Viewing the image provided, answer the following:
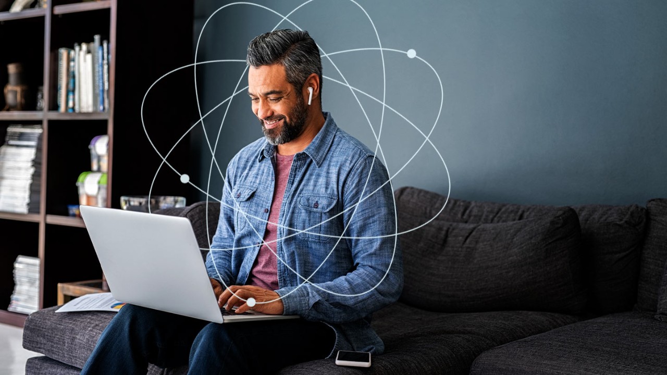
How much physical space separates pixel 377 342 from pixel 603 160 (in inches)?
52.7

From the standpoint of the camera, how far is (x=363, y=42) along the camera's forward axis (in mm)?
3127

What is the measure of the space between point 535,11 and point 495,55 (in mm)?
236

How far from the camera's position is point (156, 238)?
148 centimetres

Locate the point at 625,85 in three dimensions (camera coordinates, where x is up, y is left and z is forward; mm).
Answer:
(389, -1114, 2518)

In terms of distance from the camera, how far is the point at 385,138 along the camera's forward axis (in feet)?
10.1

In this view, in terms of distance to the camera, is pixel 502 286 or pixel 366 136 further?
pixel 366 136

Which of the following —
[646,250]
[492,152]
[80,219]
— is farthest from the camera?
[80,219]

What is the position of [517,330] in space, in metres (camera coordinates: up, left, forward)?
(-0.45, -0.58, 2.07)

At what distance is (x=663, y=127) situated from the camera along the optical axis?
2.45m

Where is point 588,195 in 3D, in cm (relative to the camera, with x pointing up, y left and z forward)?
(-3, -101, 261)

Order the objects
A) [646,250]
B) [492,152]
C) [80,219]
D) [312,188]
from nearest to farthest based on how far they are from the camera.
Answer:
[312,188]
[646,250]
[492,152]
[80,219]

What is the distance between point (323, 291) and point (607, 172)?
146cm

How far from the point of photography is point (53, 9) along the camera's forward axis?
11.2 ft

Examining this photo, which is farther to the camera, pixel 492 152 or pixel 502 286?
pixel 492 152

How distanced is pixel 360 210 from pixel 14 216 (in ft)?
8.57

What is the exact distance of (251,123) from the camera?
3.45 meters

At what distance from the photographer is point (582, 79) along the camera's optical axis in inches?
103

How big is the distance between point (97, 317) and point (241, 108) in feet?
5.32

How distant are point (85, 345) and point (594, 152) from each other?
1972mm

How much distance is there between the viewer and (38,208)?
143 inches

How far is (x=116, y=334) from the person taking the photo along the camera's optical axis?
168 centimetres

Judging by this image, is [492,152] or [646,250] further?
[492,152]
